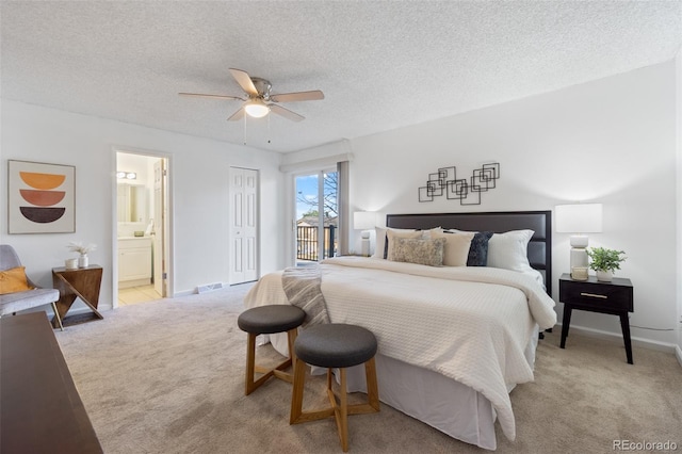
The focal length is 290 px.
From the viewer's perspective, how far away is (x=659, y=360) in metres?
2.39

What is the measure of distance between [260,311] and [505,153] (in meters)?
3.20

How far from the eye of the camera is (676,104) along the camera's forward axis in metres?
2.51

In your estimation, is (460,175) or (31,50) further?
(460,175)

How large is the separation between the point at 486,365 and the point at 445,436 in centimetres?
52

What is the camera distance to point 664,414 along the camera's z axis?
1.75 m

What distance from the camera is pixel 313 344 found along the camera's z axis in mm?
1568

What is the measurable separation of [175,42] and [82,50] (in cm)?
80

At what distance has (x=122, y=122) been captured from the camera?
3.97 metres

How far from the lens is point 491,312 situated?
1.55m

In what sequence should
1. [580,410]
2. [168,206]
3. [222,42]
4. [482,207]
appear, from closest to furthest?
[580,410]
[222,42]
[482,207]
[168,206]

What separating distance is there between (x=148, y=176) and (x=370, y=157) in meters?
4.40

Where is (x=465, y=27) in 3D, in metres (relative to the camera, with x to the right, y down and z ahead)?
(0.88, -1.41, 2.06)

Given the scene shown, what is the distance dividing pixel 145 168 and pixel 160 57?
413 cm

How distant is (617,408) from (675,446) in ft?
0.94

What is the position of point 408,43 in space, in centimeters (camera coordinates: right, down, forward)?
(52, -141, 224)

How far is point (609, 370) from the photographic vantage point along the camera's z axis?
2252mm

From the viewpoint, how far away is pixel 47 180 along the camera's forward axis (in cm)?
346

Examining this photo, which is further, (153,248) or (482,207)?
(153,248)

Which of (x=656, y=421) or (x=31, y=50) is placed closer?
(x=656, y=421)

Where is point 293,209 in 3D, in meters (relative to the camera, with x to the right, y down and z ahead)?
(-0.98, -0.36, 5.99)

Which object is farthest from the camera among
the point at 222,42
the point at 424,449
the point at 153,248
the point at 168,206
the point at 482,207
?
the point at 153,248

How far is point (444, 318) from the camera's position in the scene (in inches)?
62.3
